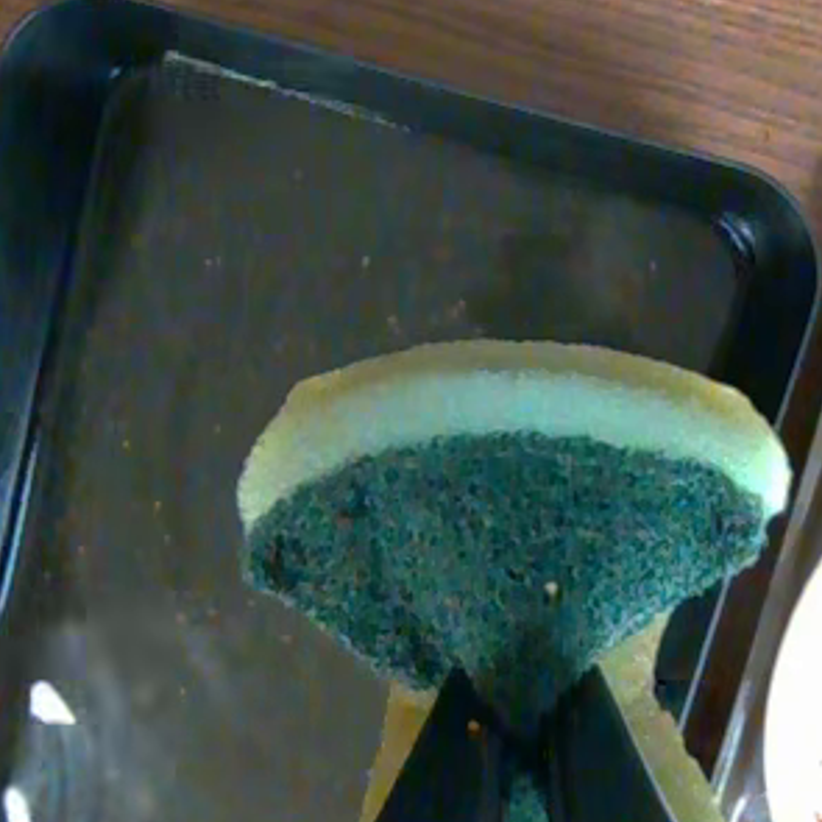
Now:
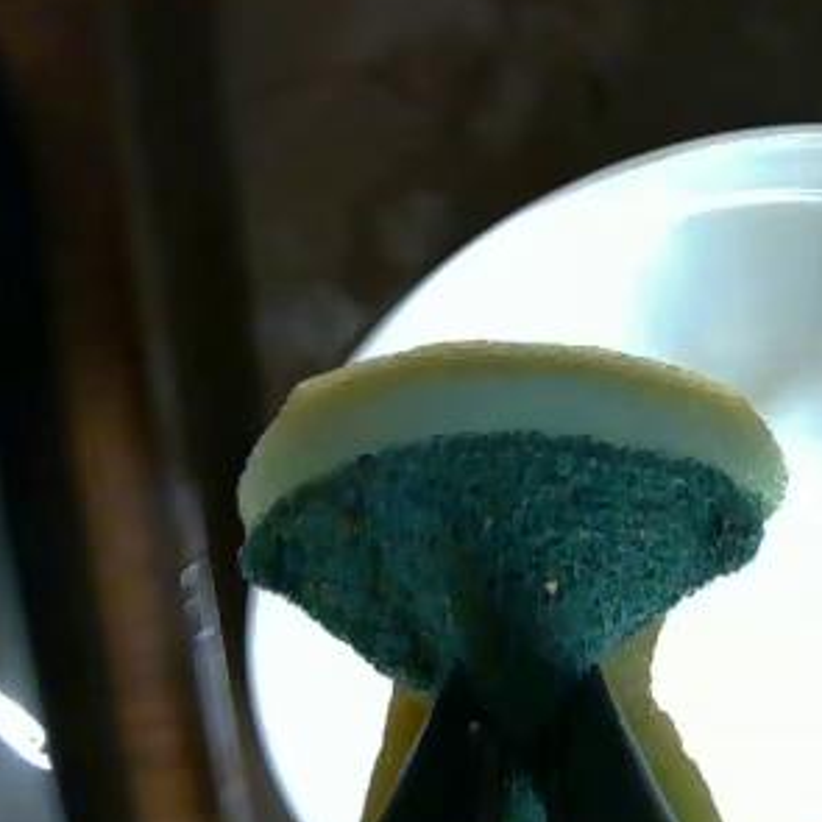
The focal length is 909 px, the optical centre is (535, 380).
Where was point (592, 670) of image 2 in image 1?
on the gripper
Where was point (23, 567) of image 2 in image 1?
hidden
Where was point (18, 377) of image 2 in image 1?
hidden
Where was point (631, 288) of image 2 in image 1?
out of view
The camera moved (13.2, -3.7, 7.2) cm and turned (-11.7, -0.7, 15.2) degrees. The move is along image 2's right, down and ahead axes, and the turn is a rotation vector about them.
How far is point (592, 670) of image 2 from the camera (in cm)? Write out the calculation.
Same point in image 1: it moves with the camera, so can't triangulate
Depth: about 8.7 cm
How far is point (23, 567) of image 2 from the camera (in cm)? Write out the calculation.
Same point in image 1: hidden, so can't triangulate
Depth: about 18.3 cm
